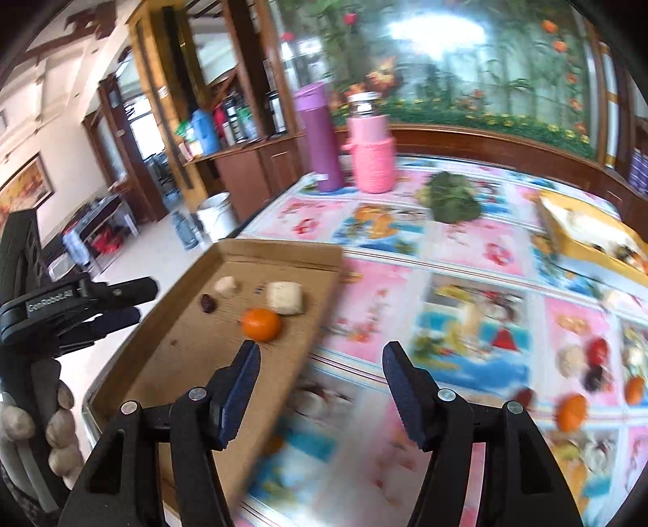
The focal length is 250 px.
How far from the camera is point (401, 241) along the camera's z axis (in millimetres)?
317

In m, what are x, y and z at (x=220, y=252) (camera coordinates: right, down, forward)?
(-0.151, -0.042, 0.355)

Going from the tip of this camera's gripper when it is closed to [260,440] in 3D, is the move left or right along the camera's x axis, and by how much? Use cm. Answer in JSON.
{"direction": "left", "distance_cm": 4.2}

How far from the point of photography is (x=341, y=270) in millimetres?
250

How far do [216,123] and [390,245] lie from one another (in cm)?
193.6

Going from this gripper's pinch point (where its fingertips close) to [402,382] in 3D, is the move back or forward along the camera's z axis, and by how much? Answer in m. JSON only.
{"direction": "back", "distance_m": 0.044}

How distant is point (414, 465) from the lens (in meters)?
0.131

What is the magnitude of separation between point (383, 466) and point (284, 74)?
1.624 metres

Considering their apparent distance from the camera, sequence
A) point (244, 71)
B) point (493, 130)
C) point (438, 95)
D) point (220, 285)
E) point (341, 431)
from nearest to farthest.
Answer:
1. point (341, 431)
2. point (220, 285)
3. point (493, 130)
4. point (438, 95)
5. point (244, 71)

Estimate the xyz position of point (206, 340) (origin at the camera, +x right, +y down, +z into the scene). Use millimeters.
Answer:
(-127, 68, 251)

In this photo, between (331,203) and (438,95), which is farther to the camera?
(438,95)

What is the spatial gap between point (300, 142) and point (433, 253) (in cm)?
132.3

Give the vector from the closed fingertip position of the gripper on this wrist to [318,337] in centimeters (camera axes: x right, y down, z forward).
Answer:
(-0.3, 1.9, 10.6)

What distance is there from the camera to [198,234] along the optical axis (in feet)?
7.169

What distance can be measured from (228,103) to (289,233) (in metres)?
1.662

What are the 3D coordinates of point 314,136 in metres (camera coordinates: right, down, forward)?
(-0.010, -0.266, 0.408)

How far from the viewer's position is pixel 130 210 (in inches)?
113.23

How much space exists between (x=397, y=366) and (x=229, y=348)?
195 millimetres

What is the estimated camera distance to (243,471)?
0.121 meters

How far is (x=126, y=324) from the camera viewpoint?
183mm

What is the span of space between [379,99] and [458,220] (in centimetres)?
110.9

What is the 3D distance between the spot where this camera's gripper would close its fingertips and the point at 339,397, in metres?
0.083

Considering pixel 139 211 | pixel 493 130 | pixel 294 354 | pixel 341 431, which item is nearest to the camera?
pixel 341 431

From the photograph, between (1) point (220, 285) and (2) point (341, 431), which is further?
(1) point (220, 285)

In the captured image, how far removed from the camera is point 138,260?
226.3 centimetres

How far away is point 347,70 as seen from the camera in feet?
3.106
